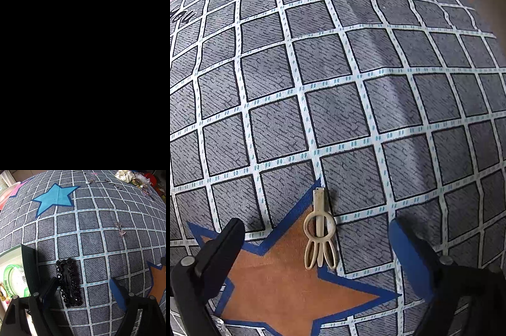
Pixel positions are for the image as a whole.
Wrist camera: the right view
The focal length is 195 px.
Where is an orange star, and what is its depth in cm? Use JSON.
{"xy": [283, 287], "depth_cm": 12.2}
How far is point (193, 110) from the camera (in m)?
0.128
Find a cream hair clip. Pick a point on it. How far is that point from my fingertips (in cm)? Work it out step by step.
Where the fingertips would meet: pixel (317, 221), depth ~ 12.9 cm
Cream hair clip: pixel (319, 233), depth ~ 11.8 cm
Forward = object depth - fingertip depth = 11.8 - 12.9 = -1.1 cm
Right of the fingertips ~ 0.1 cm
Down from the fingertips ~ 0.5 cm
Straight-line distance = sqrt(forward**2 + right**2 + down**2) = sqrt((-1.1)**2 + 0.1**2 + 0.5**2) = 1.2 cm
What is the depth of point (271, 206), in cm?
12.3
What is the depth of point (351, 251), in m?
0.120
